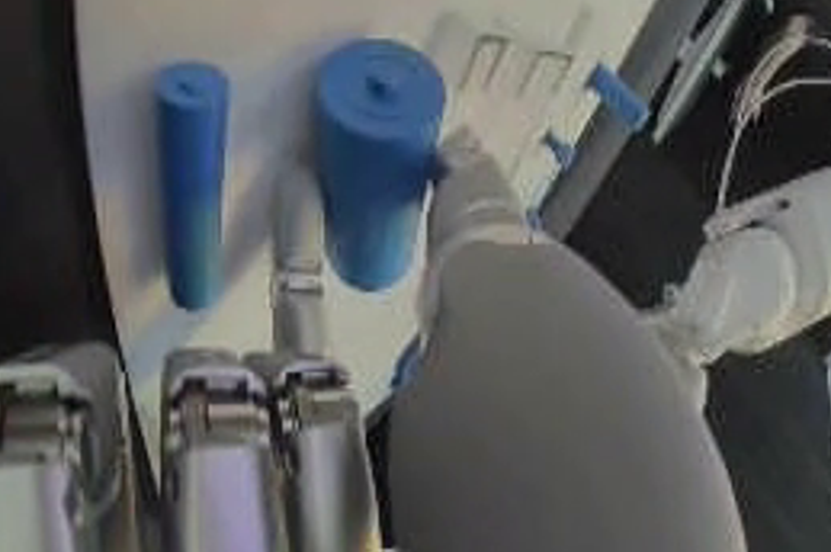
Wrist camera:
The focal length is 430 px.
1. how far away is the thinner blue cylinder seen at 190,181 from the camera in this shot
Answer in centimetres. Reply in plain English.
Roughly 8.1 centimeters.
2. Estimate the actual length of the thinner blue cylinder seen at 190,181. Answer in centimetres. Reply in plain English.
About 4.9 centimeters, I think.
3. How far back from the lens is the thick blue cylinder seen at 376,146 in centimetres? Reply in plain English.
I'd say 10.2 centimeters.
